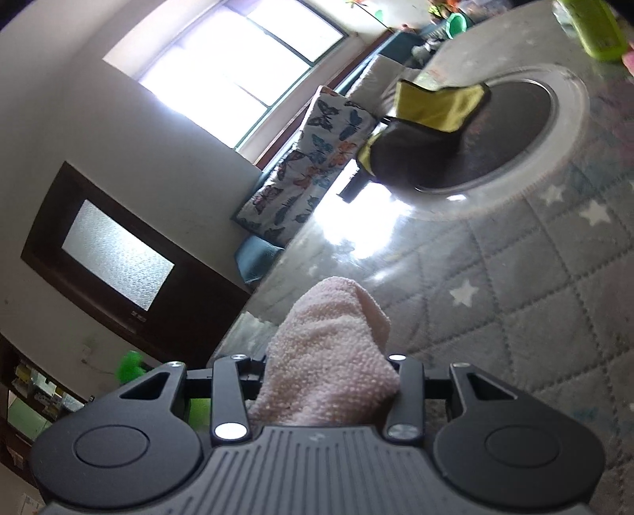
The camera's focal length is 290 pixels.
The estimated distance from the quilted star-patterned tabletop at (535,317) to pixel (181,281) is 2.4 metres.
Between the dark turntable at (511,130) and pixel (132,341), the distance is 2.5 metres.
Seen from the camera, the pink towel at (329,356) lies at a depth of 0.1 metres.
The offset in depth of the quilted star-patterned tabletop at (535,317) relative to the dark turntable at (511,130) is -0.1 metres.
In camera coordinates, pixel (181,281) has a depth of 2.2 metres.
